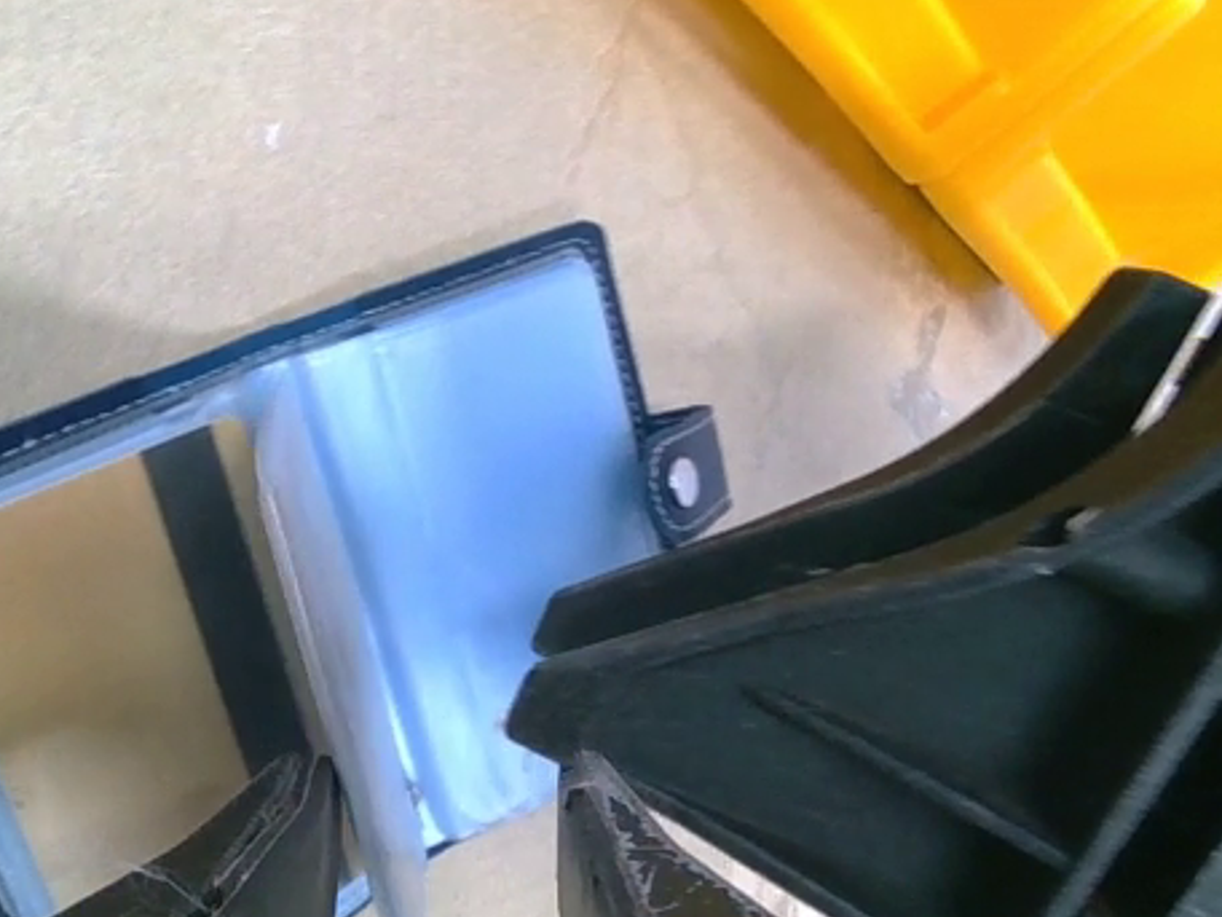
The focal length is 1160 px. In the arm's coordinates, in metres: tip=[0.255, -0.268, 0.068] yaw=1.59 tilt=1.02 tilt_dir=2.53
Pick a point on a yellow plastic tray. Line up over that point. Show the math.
Yellow plastic tray: at (1051, 68)
Spot straight below the gripper: (216, 721)
Error right in the picture ≈ 0.175 m
Error up in the picture ≈ 0.134 m
Picture right, in the arm's axes = (cos(yaw), sin(yaw)) = (cos(1.59), sin(1.59)) = (-0.019, 1.000)
Picture up, in the arm's axes = (-sin(yaw), cos(yaw)) = (-1.000, -0.019)
Move = error right * picture right + error up * picture up = 0.175 * (-0.019, 1.000) + 0.134 * (-1.000, -0.019) = (-0.137, 0.172) m
Goal = tip + move = (0.255, -0.268) + (-0.137, 0.172) = (0.118, -0.096) m
Length of the move = sqrt((-0.137)^2 + 0.172^2) = 0.220 m
Lined up already (within 0.02 m)? 0.220 >= 0.02, so no
